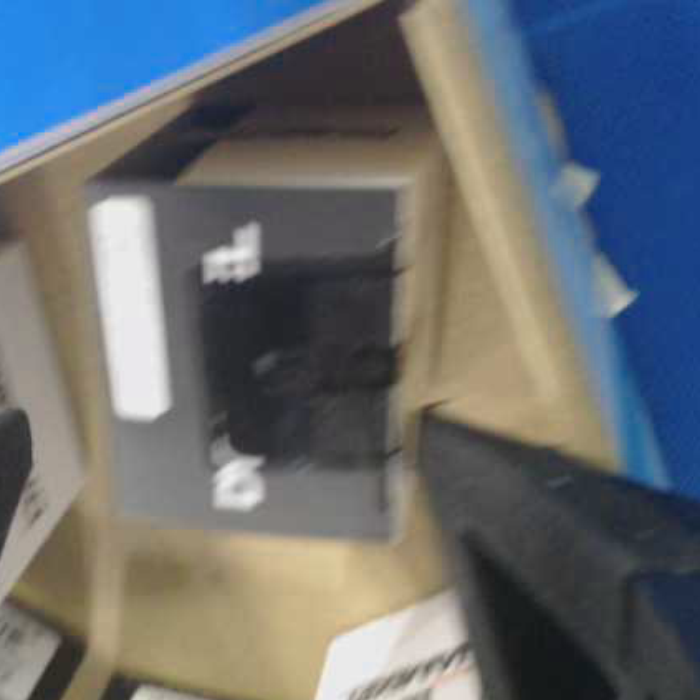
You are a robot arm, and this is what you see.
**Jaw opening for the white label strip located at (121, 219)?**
1.0 cm

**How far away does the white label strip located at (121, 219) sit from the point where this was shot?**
Its depth is about 15.9 cm.

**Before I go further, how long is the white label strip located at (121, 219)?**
3.7 cm, roughly.

